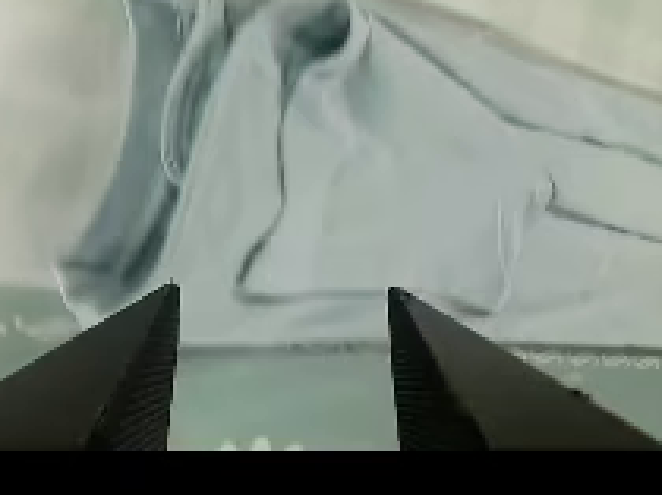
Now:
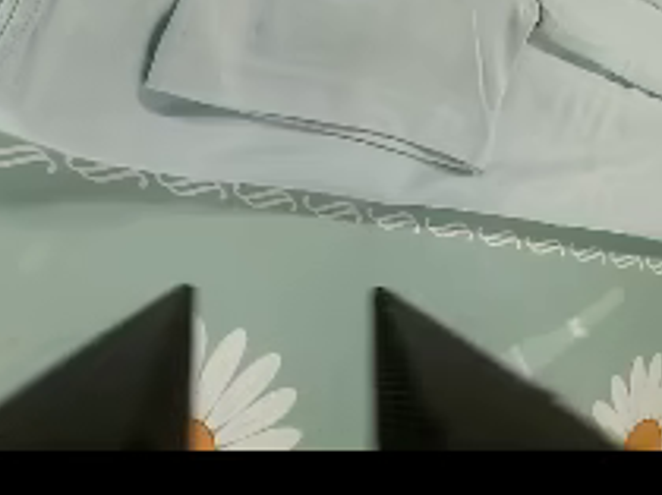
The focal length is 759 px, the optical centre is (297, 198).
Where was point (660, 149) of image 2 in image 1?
[652, 273]
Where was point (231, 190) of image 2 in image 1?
[297, 348]
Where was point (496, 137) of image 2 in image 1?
[512, 280]
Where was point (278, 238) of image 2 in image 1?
[332, 380]
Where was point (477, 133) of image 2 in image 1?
[496, 279]
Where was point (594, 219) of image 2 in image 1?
[590, 335]
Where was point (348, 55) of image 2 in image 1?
[394, 230]
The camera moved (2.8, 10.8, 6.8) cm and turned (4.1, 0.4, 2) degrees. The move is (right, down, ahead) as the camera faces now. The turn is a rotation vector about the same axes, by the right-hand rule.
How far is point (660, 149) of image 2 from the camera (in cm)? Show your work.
In image 1: (652, 273)
Lens distortion: small
With the camera's turn undone = (652, 273) rotated by (-4.1, -0.4, -2) degrees = (652, 316)
Shift in y = 316 - 149 = 167 px
Pixels from centre = 316 - 198 = 118 px
Depth = (focal length * move down - pixels from centre * move ahead) / shift = (759 * 10.8 - 118 * 6.8) / 167 = (8197.2 - 802.4) / 167 = 7394.8 / 167 = 44.3 cm
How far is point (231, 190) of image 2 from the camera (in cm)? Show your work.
In image 1: (297, 348)
Lens distortion: small
With the camera's turn undone = (297, 348) rotated by (-4.1, -0.4, -2) degrees = (298, 405)
Shift in y = 405 - 190 = 215 px
Pixels from centre = 405 - 198 = 207 px
Depth = (focal length * move down - pixels from centre * move ahead) / shift = (759 * 10.8 - 207 * 6.8) / 215 = (8197.2 - 1407.6) / 215 = 6789.6 / 215 = 31.6 cm
